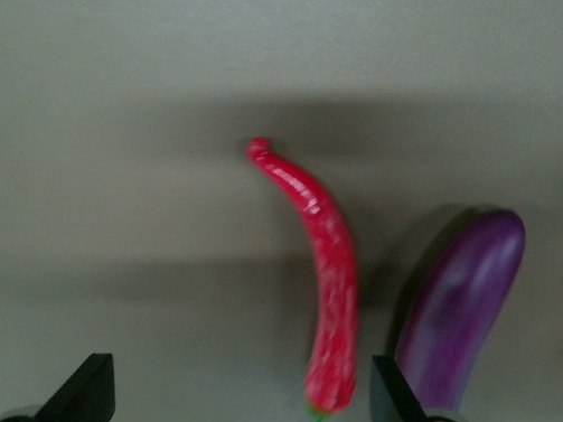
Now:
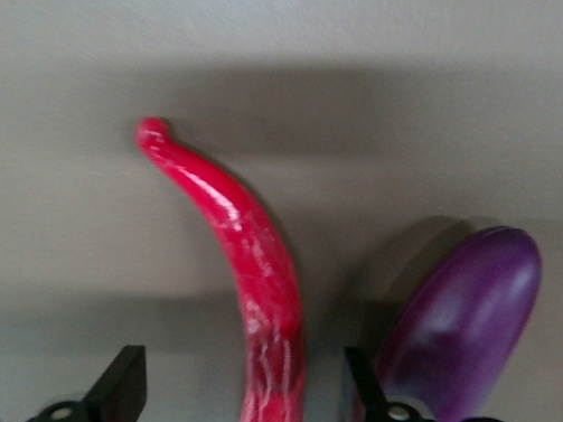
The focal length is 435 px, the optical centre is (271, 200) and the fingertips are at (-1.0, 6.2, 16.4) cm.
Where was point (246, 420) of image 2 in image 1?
[318, 349]
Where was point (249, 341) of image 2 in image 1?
[321, 290]
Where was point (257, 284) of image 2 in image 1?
[328, 249]
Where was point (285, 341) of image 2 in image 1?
[348, 290]
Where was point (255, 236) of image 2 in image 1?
[327, 217]
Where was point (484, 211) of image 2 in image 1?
[486, 199]
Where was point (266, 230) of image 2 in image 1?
[334, 212]
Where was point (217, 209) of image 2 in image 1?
[301, 199]
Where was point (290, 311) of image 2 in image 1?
[352, 267]
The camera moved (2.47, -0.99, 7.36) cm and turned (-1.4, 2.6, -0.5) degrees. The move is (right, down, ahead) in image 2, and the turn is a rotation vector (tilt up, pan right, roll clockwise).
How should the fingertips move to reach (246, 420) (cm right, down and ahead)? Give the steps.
In image 1: (318, 349)
Lens distortion: small
Corrected for the turn = (318, 349) rotated by (1.4, -2.6, 0.5) degrees = (297, 337)
Parallax in y = 337 - 420 = -83 px
Pixels from centre = 337 - 200 = 137 px
Depth = (focal length × move down - pixels from centre × move ahead) / parallax = (435 × (-0.99) - 137 × 7.36) / (-83) = (-430.65 - 1008.32) / (-83) = -1438.97 / (-83) = 17.3 cm
Right of the camera = (x - centre x) × depth / focal length = (246 - 271) × 17.3 / 435 = -1.0 cm
Down from the camera = (y - centre y) × depth / focal length = (420 - 200) × 17.3 / 435 = 8.7 cm
From the fingertips = (right, down, depth) - fingertips = (-1.0, 8.7, 17.3) - (-1.0, 6.2, 16.4) = (0.0, 2.5, 0.9) cm
Between the fingers? no
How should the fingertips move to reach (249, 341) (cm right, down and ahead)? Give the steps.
In image 1: (321, 290)
Lens distortion: small
Corrected for the turn = (321, 290) rotated by (1.4, -2.6, 0.5) degrees = (300, 279)
Parallax in y = 279 - 341 = -62 px
Pixels from centre = 279 - 200 = 79 px
Depth = (focal length × move down - pixels from centre × move ahead) / parallax = (435 × (-0.99) - 79 × 7.36) / (-62) = (-430.65 - 581.44) / (-62) = -1012.09 / (-62) = 16.3 cm
Right of the camera = (x - centre x) × depth / focal length = (249 - 271) × 16.3 / 435 = -0.8 cm
Down from the camera = (y - centre y) × depth / focal length = (341 - 200) × 16.3 / 435 = 5.3 cm
From the fingertips = (right, down, depth) - fingertips = (-0.8, 5.3, 16.3) - (-1.0, 6.2, 16.4) = (0.2, -0.9, -0.1) cm
Between the fingers? yes
